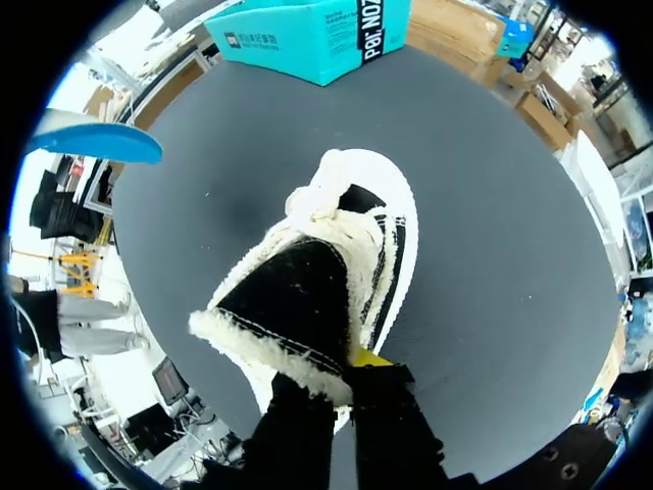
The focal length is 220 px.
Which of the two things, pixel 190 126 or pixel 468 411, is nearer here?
pixel 468 411

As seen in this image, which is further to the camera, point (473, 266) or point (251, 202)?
point (251, 202)

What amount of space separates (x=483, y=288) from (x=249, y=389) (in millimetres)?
300

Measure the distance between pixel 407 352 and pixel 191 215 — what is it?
1.053 feet

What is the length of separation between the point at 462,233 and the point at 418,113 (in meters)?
0.173

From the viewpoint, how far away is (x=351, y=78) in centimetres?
24.3

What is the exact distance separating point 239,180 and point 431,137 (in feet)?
0.822

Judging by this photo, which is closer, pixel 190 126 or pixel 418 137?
pixel 418 137

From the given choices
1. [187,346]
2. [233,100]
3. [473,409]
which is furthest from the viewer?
[233,100]

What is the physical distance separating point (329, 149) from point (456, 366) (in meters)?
0.293

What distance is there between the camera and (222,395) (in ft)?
0.703

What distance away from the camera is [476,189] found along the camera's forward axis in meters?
0.212

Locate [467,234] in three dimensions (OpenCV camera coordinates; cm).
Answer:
(14.3, -2.9, 20.9)

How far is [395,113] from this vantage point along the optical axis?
0.756 ft

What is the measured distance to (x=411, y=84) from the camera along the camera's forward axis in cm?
23.5

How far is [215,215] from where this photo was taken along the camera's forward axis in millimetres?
236

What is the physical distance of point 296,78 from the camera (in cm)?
25.2

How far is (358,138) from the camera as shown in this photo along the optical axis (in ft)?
0.755

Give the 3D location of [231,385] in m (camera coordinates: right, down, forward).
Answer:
(-0.139, 0.160, 0.214)

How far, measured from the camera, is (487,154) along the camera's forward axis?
21.5cm

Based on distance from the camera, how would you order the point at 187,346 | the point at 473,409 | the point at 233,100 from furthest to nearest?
the point at 233,100, the point at 187,346, the point at 473,409

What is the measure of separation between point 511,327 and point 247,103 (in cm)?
49.6

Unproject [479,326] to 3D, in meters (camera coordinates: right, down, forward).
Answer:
(0.157, 0.075, 0.197)
